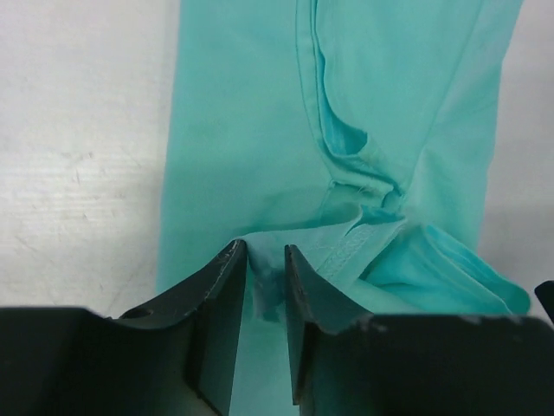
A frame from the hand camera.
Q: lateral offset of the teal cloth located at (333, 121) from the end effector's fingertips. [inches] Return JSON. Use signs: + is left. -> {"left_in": -1.7}
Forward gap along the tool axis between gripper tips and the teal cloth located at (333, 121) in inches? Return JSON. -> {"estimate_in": 4.6}
